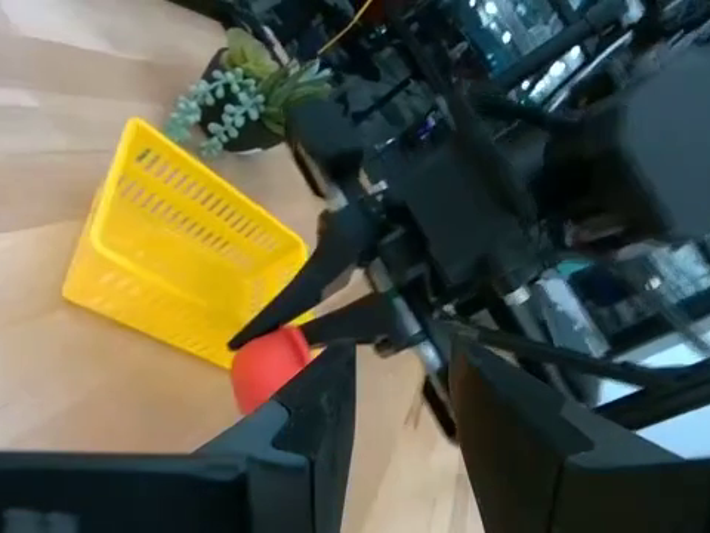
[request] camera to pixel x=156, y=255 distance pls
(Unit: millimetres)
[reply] 330mm
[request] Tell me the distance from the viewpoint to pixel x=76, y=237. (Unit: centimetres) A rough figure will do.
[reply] 29cm
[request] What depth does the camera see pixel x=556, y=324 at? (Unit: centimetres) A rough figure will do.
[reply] 110cm
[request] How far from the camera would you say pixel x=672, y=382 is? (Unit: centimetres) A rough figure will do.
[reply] 59cm
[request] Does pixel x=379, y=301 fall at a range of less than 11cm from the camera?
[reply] no
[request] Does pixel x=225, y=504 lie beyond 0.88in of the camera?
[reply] yes
